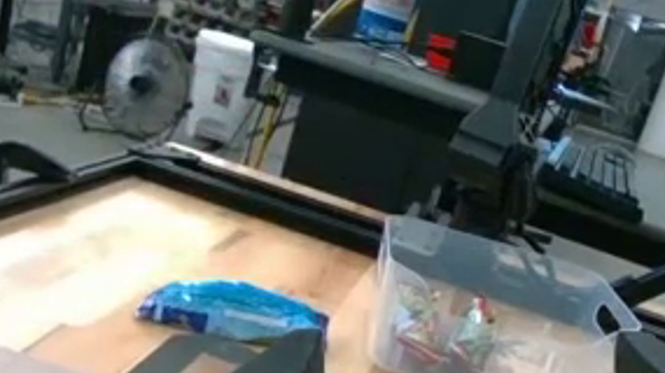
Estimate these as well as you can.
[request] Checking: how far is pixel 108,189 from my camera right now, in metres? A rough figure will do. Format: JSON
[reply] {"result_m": 0.79}
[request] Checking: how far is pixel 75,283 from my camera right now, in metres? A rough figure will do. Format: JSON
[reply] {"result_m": 0.59}
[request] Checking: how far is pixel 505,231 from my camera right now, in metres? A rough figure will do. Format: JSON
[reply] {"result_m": 0.77}
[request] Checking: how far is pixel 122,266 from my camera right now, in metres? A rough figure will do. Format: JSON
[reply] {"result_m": 0.63}
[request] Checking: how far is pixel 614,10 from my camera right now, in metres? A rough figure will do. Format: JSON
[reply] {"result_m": 4.43}
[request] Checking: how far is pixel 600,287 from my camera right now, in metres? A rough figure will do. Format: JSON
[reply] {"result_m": 0.65}
